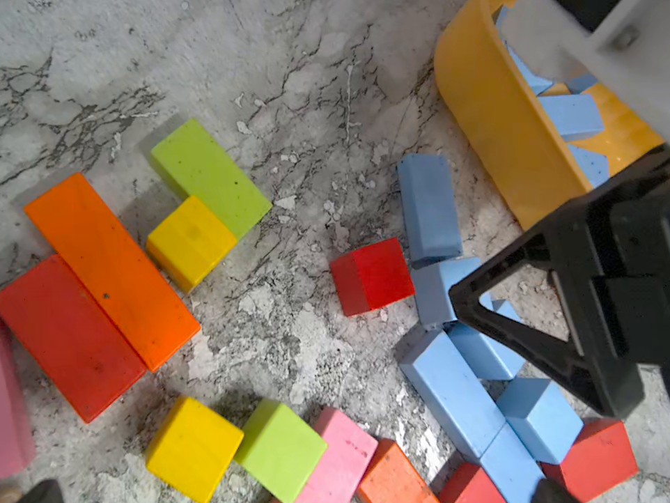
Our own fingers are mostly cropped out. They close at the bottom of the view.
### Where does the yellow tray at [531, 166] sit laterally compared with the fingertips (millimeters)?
Right by 143 mm

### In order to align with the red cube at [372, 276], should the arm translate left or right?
Right

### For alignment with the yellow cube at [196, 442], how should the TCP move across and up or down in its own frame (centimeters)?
Left by 3.6 cm; down by 6.5 cm

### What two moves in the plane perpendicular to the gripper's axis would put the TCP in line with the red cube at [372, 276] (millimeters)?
Right by 42 mm; down by 32 mm

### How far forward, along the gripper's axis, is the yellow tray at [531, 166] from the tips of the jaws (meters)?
0.199 m

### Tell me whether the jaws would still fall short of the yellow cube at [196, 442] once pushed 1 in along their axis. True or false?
True

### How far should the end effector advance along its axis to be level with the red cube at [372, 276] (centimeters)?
13.5 cm

